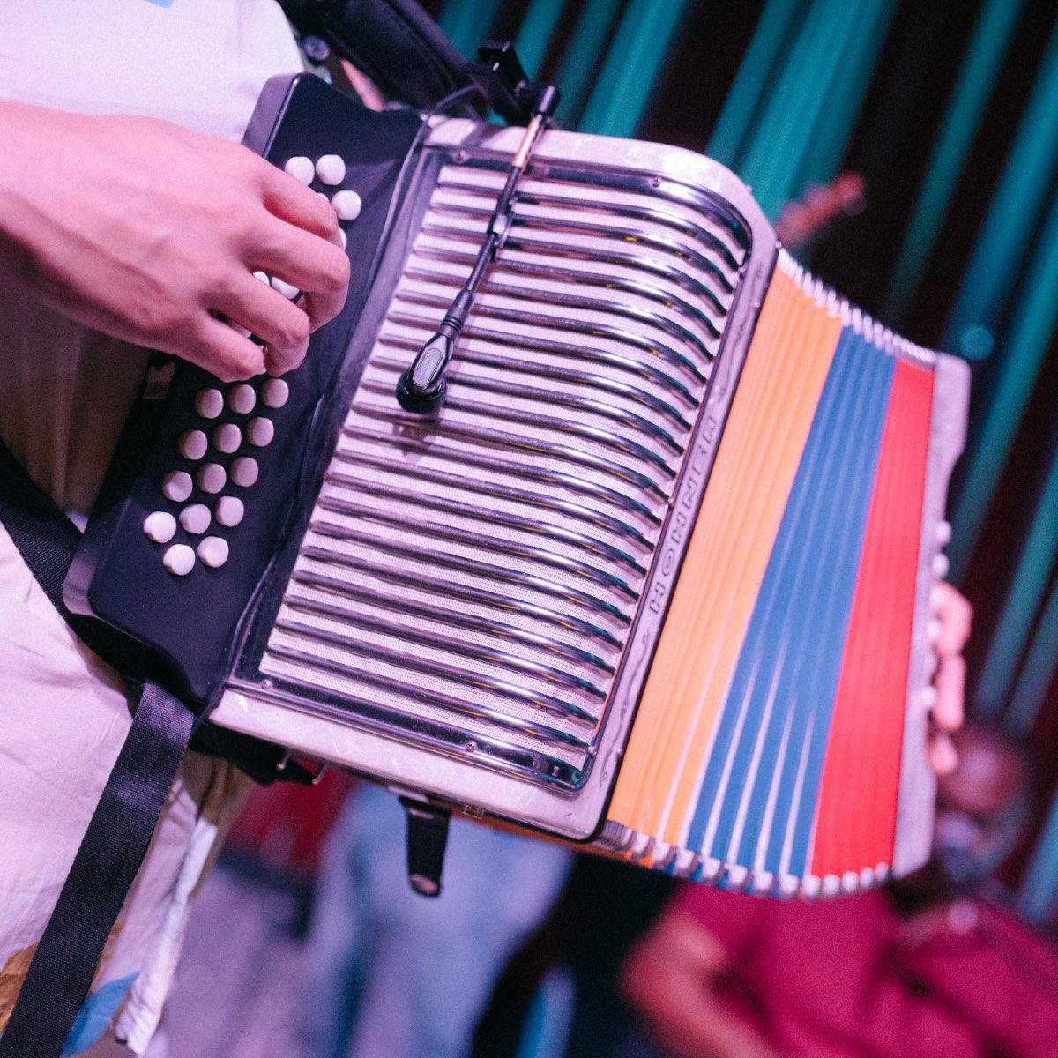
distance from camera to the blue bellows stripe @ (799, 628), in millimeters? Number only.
637

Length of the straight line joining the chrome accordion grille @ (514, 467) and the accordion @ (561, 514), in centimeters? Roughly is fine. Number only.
3

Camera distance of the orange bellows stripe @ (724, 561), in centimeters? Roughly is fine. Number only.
59

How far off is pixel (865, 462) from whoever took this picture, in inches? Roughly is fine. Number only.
27

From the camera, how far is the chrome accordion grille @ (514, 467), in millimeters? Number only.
502

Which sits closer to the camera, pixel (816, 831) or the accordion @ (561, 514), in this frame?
accordion @ (561, 514)

